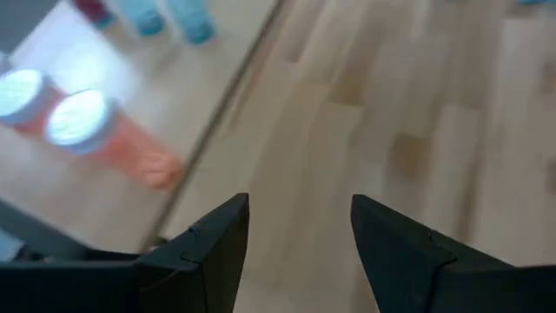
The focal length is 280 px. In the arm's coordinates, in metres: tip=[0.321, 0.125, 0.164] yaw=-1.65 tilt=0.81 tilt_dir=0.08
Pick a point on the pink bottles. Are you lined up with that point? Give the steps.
Pink bottles: pixel (78, 122)
Going straight down, the gripper lands at: (323, 258)
Gap right in the picture ≈ -0.131 m
Gap up in the picture ≈ 0.060 m
Picture right, in the arm's axes = (cos(yaw), sin(yaw)) = (cos(-1.65), sin(-1.65)) = (-0.079, -0.997)
Picture up, in the arm's axes = (-sin(yaw), cos(yaw)) = (0.997, -0.079)
Move = gap right · picture right + gap up · picture up = -0.131 · (-0.079, -0.997) + 0.060 · (0.997, -0.079) = (0.070, 0.126) m
New position = tip + move = (0.321, 0.125) + (0.070, 0.126) = (0.391, 0.251) m
Length of the move = √(0.070² + 0.126²) = 0.144 m
Lined up (within 0.02 m)? 0.144 ≥ 0.02, so no
